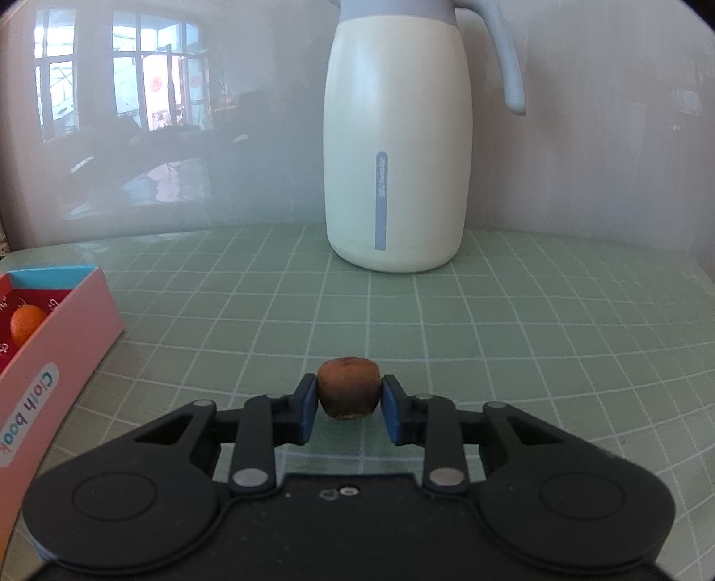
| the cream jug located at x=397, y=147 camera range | 217 mm |
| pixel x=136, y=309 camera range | 242 mm |
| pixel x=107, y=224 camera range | 413 mm |
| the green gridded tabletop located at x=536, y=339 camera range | 203 mm |
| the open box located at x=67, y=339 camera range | 154 mm |
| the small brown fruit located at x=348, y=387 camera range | 126 mm |
